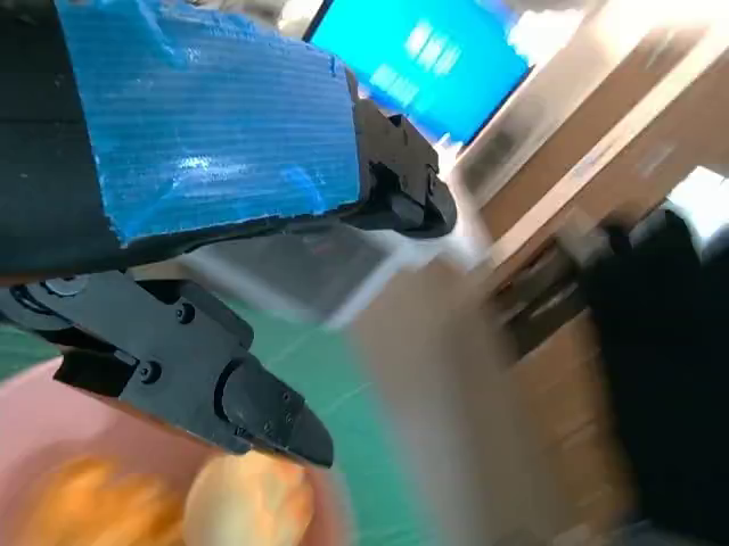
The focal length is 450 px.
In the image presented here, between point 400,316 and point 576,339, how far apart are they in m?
0.975

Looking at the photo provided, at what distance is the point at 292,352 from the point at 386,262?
40.04 inches

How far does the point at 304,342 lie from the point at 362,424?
0.385 feet

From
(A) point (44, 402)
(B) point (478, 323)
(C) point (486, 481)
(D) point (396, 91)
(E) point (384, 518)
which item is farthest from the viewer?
(B) point (478, 323)

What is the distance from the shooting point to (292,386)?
0.465 metres

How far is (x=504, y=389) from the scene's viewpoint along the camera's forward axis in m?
2.514

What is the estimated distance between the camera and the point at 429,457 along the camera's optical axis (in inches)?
66.45

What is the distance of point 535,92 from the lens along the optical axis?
416.8cm

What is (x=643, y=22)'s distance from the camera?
368.5 centimetres

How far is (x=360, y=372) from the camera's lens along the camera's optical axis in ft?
1.844

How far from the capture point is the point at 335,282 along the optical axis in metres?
1.537

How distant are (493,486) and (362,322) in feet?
2.891

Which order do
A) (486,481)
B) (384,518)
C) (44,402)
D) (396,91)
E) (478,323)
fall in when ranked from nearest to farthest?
(44,402) < (384,518) < (396,91) < (486,481) < (478,323)

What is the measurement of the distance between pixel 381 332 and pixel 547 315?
3.906 feet

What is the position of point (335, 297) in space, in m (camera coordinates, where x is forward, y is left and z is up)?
(1.567, 0.097, -0.075)

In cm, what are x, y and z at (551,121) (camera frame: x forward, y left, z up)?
(407.2, -173.1, 142.2)

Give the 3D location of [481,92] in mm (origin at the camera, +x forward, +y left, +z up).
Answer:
(1225, -325, 506)

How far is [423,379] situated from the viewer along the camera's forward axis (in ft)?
6.781

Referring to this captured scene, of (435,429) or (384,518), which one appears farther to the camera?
(435,429)

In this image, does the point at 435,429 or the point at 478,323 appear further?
the point at 478,323

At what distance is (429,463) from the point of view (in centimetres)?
166.0

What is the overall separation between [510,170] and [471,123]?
128.30 inches

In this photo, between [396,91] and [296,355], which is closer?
[296,355]
